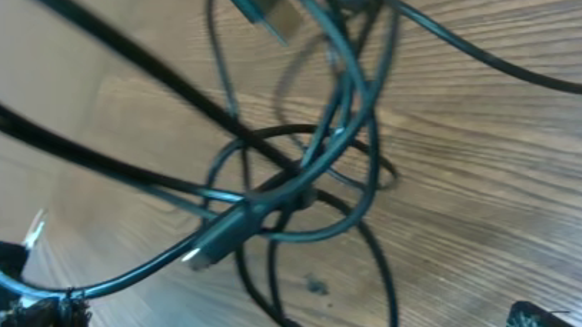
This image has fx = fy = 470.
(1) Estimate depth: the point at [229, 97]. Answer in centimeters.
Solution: 58.2 centimeters
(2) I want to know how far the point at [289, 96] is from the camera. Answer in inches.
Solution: 19.8 inches
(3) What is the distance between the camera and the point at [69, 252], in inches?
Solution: 31.0 inches
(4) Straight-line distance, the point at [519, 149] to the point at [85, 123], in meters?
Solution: 0.848 meters
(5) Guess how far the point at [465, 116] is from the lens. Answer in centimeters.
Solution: 34.6 centimeters
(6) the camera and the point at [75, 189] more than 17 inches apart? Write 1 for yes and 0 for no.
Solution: 1
